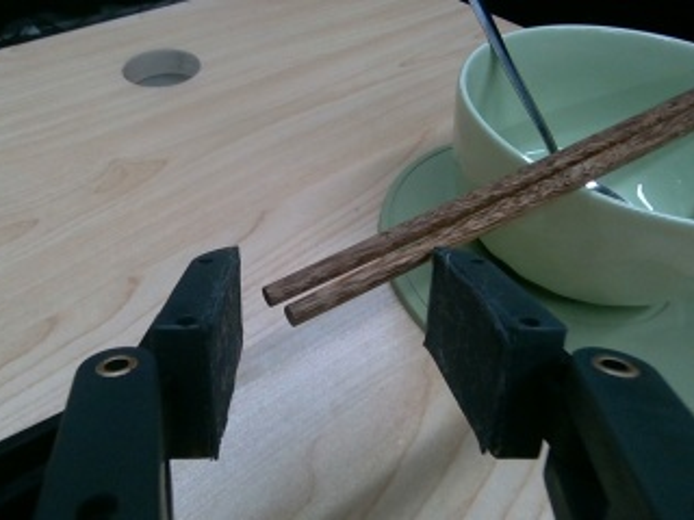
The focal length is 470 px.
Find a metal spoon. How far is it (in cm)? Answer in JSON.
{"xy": [499, 53], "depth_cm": 18.2}
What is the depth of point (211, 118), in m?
0.269
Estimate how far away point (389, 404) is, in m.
0.160
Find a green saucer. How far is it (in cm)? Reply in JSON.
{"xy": [688, 336], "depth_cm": 17.4}
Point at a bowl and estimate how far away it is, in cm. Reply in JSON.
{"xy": [649, 252], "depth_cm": 13.1}
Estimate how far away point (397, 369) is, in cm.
16.8
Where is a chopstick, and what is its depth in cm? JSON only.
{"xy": [528, 187], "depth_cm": 13.2}
